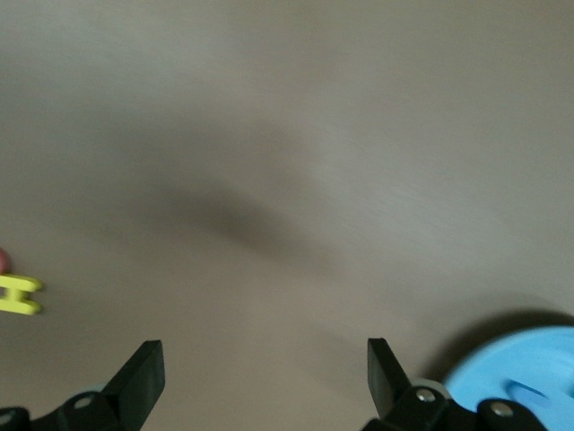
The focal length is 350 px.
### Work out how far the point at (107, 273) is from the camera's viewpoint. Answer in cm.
28.6

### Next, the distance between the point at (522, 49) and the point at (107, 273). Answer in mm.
366

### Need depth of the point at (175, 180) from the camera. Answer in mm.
273

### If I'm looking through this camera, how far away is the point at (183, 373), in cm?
29.8

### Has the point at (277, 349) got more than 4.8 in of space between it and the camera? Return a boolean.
true

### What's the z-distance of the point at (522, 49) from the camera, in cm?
25.4

